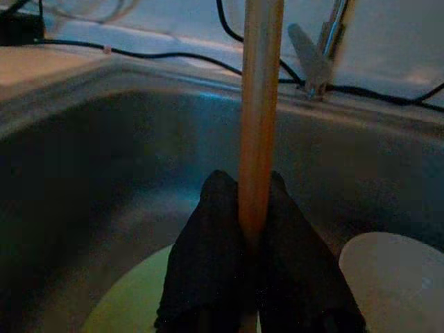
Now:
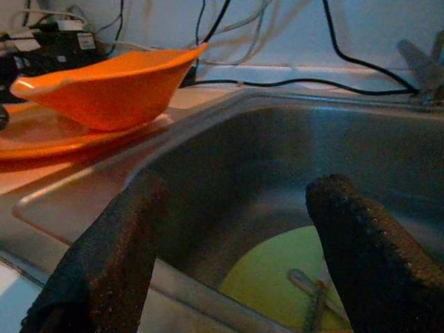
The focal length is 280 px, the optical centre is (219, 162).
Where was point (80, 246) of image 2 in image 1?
on the gripper
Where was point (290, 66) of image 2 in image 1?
[172, 36]
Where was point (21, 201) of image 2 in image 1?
out of view
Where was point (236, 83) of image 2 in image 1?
[103, 49]
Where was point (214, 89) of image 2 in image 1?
[69, 53]
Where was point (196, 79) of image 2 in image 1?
[45, 36]
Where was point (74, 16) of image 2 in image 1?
out of view
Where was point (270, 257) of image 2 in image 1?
[144, 284]
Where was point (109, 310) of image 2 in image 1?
on the gripper
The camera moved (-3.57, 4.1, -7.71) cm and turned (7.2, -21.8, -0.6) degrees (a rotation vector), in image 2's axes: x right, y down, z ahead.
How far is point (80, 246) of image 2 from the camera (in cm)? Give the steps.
Match in image 1: it moves with the camera, so can't triangulate
Depth: about 6.4 cm
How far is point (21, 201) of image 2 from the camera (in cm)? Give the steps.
Match in image 1: out of view, so can't triangulate
Depth: about 17.9 cm
